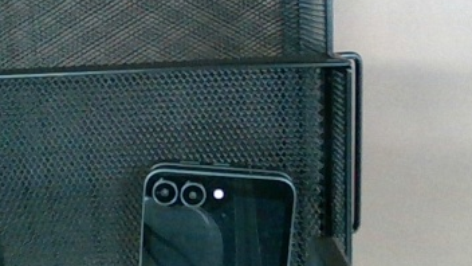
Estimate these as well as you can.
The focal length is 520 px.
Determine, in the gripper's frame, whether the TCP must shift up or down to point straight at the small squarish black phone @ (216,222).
down
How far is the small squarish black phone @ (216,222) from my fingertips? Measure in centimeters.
8.4
